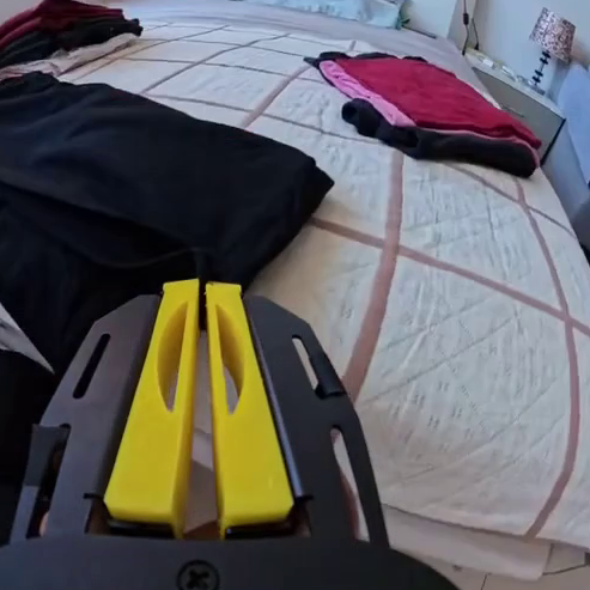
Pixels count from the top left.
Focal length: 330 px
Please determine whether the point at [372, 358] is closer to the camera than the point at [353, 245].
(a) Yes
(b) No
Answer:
a
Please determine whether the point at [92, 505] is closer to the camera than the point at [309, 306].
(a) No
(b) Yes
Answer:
b
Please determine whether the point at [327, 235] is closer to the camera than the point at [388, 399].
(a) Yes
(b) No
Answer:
b
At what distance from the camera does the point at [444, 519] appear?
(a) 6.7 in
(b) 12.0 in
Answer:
a
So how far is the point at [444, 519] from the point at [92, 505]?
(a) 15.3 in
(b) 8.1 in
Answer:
b
